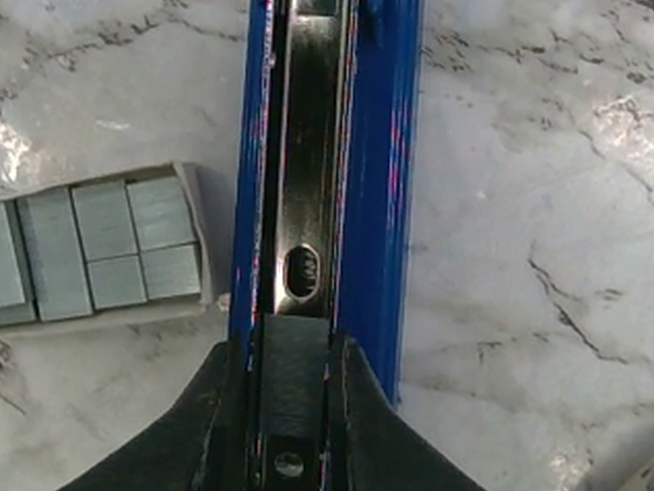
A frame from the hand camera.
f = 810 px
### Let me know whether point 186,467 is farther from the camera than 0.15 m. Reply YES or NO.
NO

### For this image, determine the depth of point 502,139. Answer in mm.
Around 162 mm.

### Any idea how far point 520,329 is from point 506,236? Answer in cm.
approx 2.0 cm

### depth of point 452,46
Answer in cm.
16.2 cm from the camera.

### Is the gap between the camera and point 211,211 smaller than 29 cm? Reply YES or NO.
YES

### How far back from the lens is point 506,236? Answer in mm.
The depth is 165 mm.

